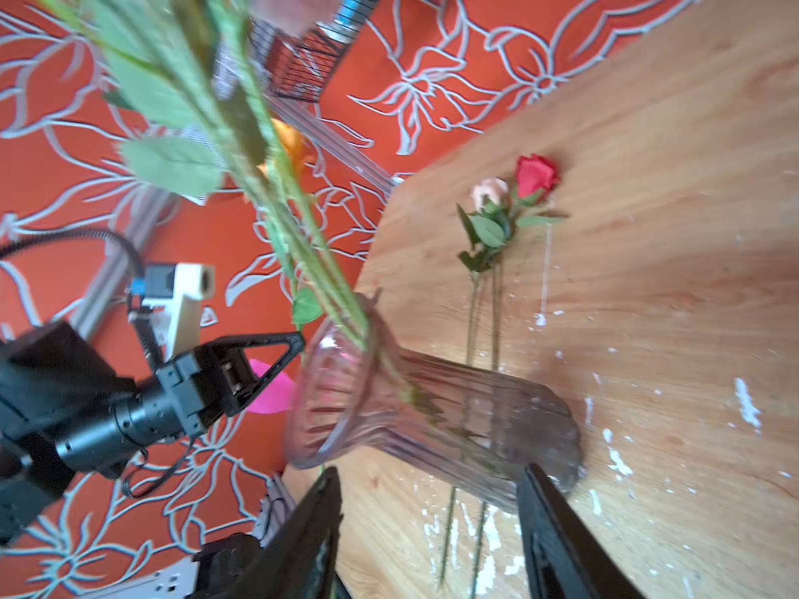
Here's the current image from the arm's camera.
[request] tool tip to the small red rose, distance please
In mm, please. Tell me briefly.
[reply] It's 389 mm.
[request] How far forward of the tool tip is the vase at pixel (468, 423), along the tool axis, in mm? Tell me briefly.
[reply] 98 mm.
[request] Which way should I jog the tool to line it up with the vase at pixel (468, 423), left or right? Tell me briefly.
[reply] Should be right.
